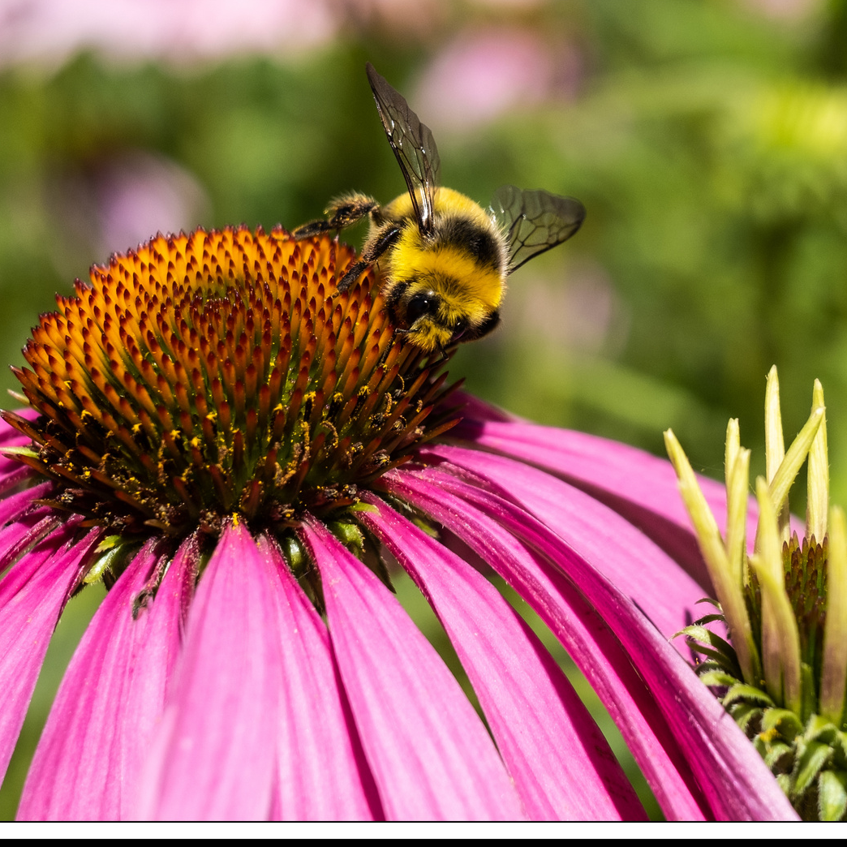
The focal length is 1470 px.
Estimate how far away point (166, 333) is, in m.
0.10
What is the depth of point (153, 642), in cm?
9.0
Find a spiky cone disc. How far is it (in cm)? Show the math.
Pixel: (221, 386)
Endpoints: (9, 413), (445, 359)
Size in pixels = sqrt((445 - 9)**2 + (413 - 359)**2) = 439 px
Physical size ~ 3.1 cm
Distance = focal length * physical size / size in pixels = 1470 * 3.1 / 439 = 10.4 cm
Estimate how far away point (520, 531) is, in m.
0.10
